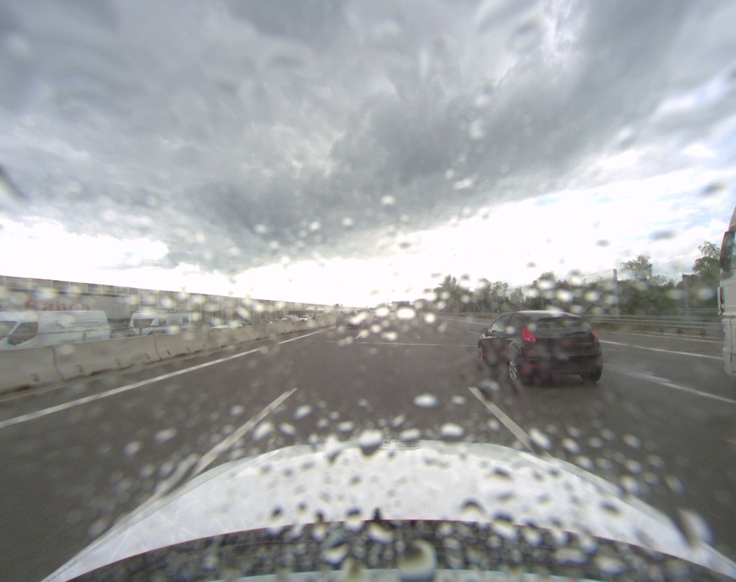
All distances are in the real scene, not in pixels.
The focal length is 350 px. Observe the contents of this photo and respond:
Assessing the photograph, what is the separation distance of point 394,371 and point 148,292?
5269 cm

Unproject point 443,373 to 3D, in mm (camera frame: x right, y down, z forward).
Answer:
(1838, 1944, 8203)

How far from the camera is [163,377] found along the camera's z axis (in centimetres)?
883

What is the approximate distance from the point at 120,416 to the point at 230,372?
12.4ft

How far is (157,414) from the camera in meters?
5.54

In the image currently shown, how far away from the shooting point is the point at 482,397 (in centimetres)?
588

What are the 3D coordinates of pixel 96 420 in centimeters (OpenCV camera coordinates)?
(-396, 189, 527)

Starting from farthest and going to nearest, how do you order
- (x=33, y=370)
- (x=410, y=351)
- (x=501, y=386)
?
(x=410, y=351)
(x=33, y=370)
(x=501, y=386)

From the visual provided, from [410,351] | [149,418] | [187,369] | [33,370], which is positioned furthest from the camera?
[410,351]

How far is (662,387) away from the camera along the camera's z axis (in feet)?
19.7

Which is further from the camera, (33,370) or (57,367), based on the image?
(57,367)

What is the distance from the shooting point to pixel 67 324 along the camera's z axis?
49.5 ft

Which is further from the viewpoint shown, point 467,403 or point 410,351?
point 410,351

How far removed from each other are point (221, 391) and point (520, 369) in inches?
229

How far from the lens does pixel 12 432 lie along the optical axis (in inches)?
195

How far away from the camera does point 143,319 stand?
32.1 metres

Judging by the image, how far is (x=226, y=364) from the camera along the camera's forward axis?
35.6 ft

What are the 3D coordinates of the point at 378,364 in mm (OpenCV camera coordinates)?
(347, 2069, 9915)

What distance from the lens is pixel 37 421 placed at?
17.5 ft

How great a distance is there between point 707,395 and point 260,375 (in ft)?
29.1

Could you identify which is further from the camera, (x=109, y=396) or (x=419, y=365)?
(x=419, y=365)

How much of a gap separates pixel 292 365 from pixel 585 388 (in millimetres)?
7422

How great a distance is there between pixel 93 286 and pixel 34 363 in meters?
41.9
